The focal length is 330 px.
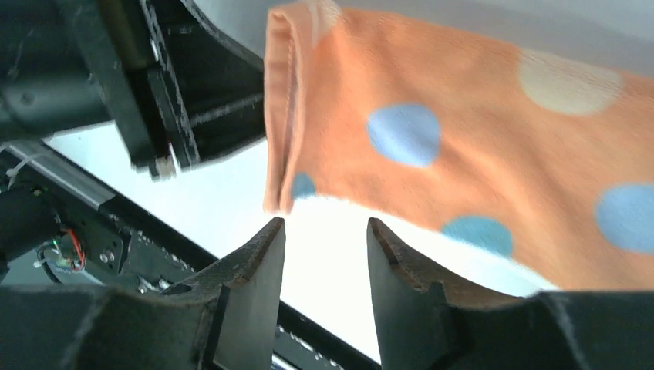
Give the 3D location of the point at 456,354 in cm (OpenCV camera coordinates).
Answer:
(2.0, 2.7, 5.2)

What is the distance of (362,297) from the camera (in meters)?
0.29

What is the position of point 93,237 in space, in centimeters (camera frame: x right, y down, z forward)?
(-25.4, 5.6, 35.4)

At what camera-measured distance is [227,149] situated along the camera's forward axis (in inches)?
6.89

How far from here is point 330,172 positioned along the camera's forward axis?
0.726 ft

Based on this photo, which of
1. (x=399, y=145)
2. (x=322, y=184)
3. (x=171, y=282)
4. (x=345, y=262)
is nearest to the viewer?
(x=399, y=145)

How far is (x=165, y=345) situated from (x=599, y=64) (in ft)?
0.70

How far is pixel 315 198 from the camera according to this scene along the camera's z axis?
25.4cm

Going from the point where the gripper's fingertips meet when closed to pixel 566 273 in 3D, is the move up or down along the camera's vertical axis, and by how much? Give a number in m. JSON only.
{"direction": "down", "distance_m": 0.035}

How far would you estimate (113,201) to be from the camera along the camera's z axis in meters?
0.34

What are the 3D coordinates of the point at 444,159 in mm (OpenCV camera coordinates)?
(68, -15, 196)

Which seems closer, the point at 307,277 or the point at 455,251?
the point at 455,251

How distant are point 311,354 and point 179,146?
0.27 metres

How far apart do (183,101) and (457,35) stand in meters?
0.14

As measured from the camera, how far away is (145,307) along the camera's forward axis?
38mm

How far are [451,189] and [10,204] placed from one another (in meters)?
0.40

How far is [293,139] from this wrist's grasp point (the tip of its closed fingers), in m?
0.07

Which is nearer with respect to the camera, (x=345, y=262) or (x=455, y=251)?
(x=455, y=251)

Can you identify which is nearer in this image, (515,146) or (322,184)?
(515,146)

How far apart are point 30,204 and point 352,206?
0.33 metres

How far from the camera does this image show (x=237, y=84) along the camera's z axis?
16.8 centimetres

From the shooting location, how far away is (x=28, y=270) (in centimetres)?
44.4

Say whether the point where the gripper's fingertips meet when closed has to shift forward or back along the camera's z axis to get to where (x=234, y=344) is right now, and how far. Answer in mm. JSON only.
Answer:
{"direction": "back", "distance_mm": 87}

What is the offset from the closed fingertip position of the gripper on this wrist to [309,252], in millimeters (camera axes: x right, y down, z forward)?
(-15, 40, 132)

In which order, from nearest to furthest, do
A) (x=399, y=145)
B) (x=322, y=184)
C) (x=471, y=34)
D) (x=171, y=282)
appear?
(x=471, y=34)
(x=399, y=145)
(x=322, y=184)
(x=171, y=282)

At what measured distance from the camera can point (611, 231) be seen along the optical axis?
179 millimetres

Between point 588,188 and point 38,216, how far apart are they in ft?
1.50
